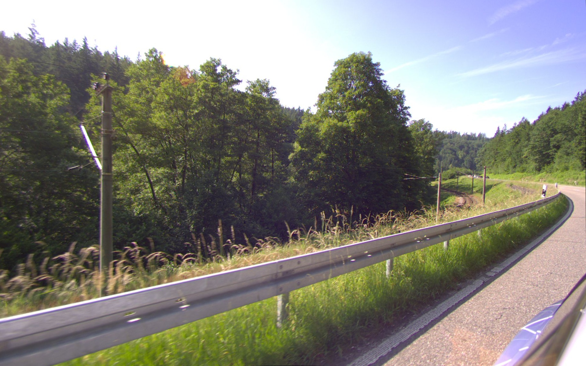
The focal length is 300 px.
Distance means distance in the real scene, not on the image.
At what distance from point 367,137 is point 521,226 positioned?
102 feet

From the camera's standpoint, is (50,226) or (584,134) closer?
(50,226)

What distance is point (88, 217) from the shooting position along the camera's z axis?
23558mm

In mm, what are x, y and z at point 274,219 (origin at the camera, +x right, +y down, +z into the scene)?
(-1557, 4066, 32329)

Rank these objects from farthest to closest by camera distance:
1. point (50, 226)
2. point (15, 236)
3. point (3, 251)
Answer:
point (50, 226)
point (15, 236)
point (3, 251)

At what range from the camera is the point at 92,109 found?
30264mm

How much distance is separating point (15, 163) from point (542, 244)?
3064 cm

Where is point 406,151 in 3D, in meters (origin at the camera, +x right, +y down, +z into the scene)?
(22.13, -5.18, 57.32)

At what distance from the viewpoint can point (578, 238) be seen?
26.2 ft

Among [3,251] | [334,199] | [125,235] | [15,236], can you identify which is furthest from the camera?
[334,199]

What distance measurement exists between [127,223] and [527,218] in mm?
23589

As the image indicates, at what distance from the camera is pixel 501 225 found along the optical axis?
25.6 ft

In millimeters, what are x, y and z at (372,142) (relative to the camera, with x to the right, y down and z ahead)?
(12655, -5428, 45857)

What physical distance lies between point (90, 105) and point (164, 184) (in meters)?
13.5

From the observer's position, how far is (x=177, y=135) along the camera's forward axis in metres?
31.3

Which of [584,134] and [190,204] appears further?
[584,134]

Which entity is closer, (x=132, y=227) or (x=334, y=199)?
(x=132, y=227)

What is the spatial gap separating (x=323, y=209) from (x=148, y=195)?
21.8 m

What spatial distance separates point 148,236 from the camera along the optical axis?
2250 centimetres

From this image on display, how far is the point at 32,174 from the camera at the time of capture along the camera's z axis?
2017 centimetres

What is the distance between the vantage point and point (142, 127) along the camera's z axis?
30146mm

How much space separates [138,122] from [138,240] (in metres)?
17.2

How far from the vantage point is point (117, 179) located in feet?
99.8
